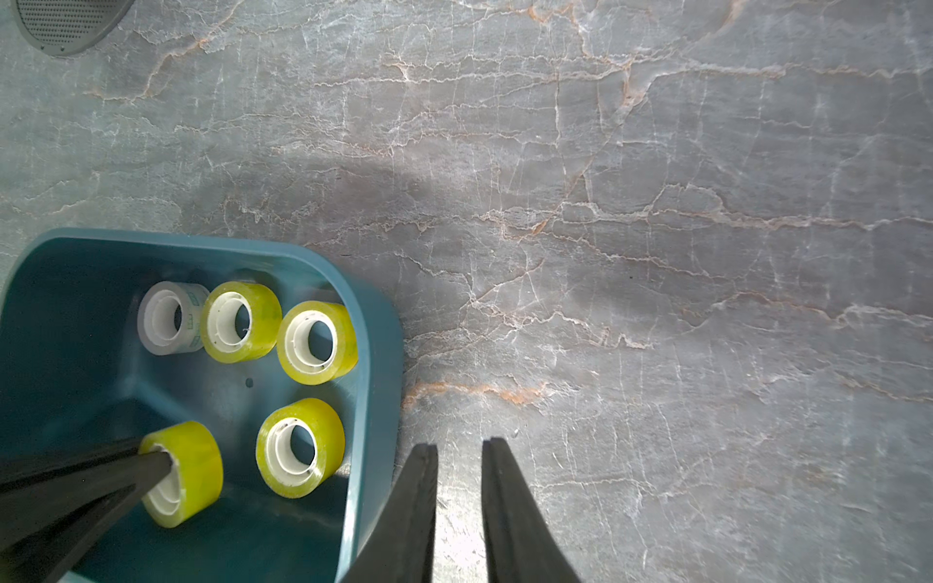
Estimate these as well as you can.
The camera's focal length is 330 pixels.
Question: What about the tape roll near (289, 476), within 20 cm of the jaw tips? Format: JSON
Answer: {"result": true}

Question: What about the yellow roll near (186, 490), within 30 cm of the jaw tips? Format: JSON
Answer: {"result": true}

